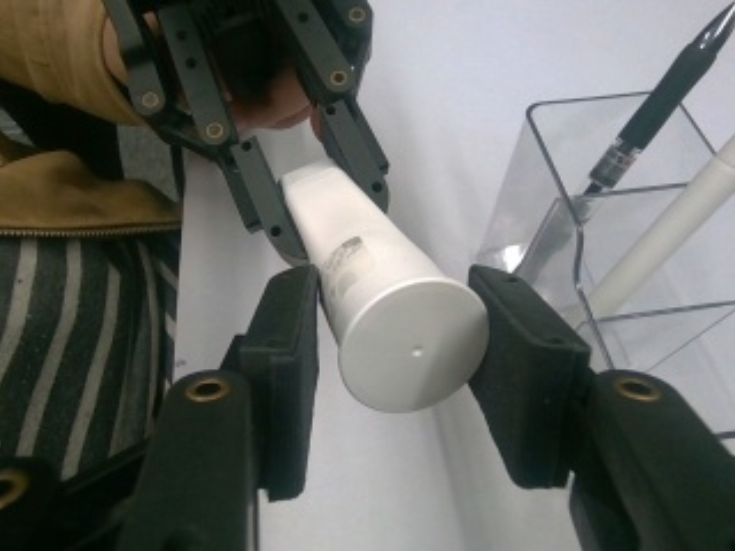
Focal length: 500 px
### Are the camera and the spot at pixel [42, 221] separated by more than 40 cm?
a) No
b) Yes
a) No

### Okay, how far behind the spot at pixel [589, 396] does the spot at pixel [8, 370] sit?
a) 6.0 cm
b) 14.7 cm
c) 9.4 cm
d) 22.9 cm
b) 14.7 cm

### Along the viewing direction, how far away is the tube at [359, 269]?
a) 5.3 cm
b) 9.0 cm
b) 9.0 cm

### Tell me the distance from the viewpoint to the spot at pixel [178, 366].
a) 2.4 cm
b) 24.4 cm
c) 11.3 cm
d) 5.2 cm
b) 24.4 cm

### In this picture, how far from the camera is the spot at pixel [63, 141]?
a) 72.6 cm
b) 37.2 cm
b) 37.2 cm

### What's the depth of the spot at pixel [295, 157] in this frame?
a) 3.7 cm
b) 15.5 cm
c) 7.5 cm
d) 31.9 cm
d) 31.9 cm

